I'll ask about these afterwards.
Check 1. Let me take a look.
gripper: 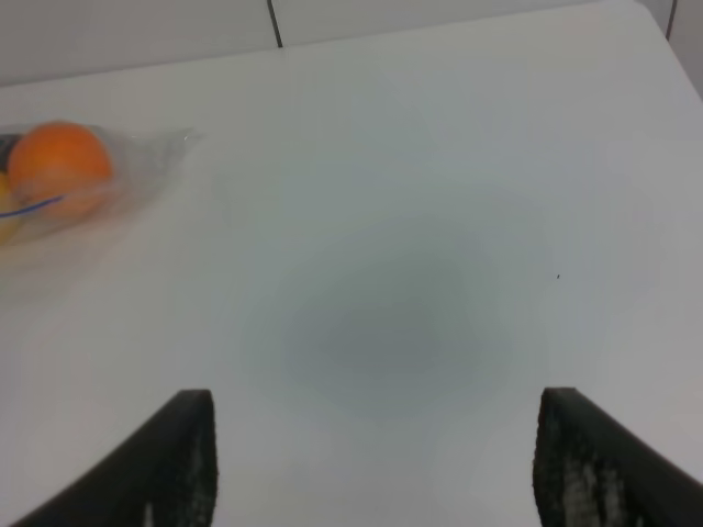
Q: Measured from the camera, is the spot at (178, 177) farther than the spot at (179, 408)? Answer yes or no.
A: yes
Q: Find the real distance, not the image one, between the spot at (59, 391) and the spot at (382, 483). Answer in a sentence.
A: distance from the spot at (59, 391) to the spot at (382, 483) is roughly 23.2 cm
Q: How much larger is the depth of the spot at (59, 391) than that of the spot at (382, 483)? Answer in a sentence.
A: From the camera, the spot at (59, 391) is more distant than the spot at (382, 483) by 7.4 cm.
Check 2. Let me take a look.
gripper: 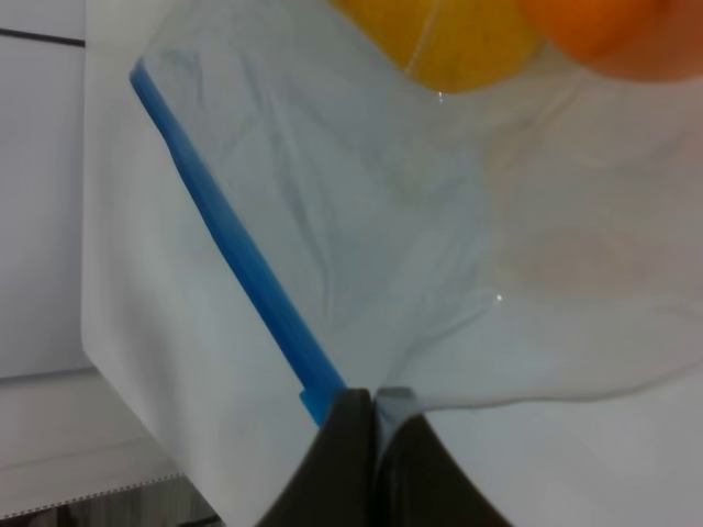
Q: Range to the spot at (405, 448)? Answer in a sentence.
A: The scene depth at the spot at (405, 448) is 9.3 cm.
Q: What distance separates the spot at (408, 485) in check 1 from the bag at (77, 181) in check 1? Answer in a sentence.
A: Between the spot at (408, 485) in check 1 and the bag at (77, 181) in check 1, the distance is 34.6 cm.
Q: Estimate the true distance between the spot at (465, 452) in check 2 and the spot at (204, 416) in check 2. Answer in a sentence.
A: The spot at (204, 416) in check 2 lies at a distance from the spot at (465, 452) in check 2 of about 25.6 cm.
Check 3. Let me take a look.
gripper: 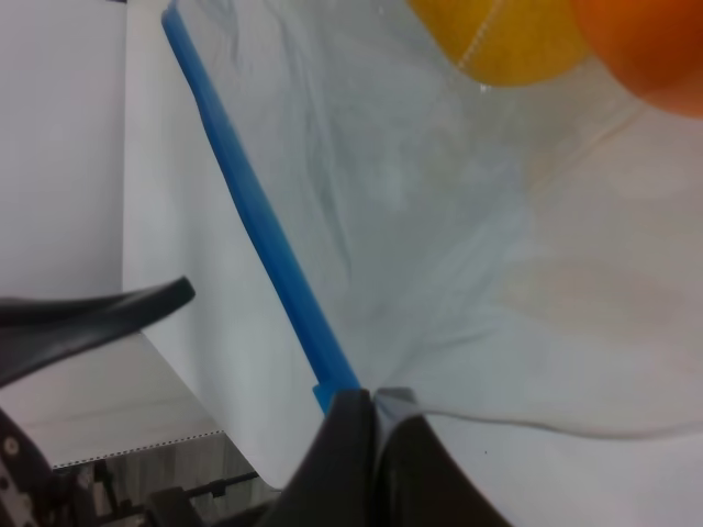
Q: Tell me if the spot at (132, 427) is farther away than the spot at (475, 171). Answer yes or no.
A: yes
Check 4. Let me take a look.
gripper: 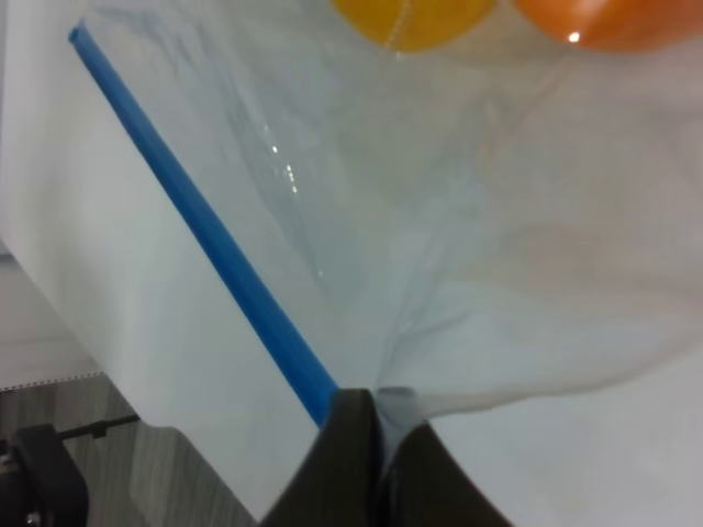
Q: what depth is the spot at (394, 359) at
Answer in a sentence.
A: In camera coordinates, the spot at (394, 359) has a depth of 29.4 cm.
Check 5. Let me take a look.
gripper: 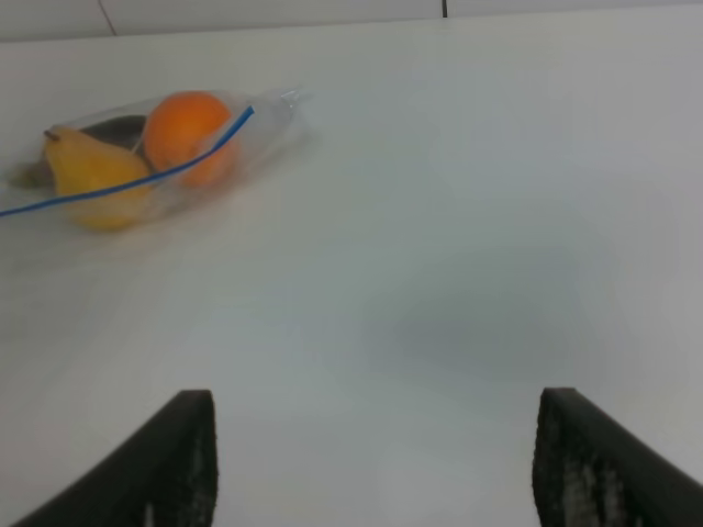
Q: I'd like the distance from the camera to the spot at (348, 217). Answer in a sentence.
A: The spot at (348, 217) appears at a camera distance of 52.9 cm.
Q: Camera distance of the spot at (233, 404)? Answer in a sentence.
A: The distance from the camera to the spot at (233, 404) is 43.4 cm.
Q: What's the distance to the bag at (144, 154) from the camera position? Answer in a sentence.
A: Along the camera's viewing axis, the bag at (144, 154) is 54.4 cm out.
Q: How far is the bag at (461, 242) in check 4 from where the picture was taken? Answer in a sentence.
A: The bag at (461, 242) in check 4 sits 26.0 cm from the camera.
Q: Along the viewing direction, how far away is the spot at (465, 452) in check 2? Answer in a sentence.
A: The camera's distance to the spot at (465, 452) in check 2 comes out to 29.3 cm.
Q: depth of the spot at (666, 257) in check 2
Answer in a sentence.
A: The photo places the spot at (666, 257) in check 2 at a depth of 22.3 cm.
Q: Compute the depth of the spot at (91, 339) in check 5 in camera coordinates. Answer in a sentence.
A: Measured from the camera, the spot at (91, 339) in check 5 is 49.3 cm away.
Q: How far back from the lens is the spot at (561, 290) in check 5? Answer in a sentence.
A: The camera sees the spot at (561, 290) in check 5 at a depth of 45.0 cm.
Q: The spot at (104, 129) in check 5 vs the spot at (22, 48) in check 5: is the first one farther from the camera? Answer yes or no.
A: no
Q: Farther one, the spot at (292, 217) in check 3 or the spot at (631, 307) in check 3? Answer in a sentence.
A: Seen from the camera, of the spot at (292, 217) in check 3 and the spot at (631, 307) in check 3 the further one is the spot at (292, 217) in check 3.
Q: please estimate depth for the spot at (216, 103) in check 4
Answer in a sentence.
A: The scene depth at the spot at (216, 103) in check 4 is 38.0 cm.
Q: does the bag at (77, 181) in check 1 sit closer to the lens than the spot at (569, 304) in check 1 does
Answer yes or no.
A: no
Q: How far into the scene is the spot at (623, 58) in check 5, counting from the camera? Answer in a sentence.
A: The depth of the spot at (623, 58) in check 5 is 60.1 cm.
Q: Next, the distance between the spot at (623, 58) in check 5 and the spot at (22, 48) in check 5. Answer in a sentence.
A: In the real scene, the spot at (623, 58) in check 5 and the spot at (22, 48) in check 5 are separated by 67.1 cm, point to point.
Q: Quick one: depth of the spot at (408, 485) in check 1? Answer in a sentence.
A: The spot at (408, 485) in check 1 has a depth from the camera of 37.8 cm.
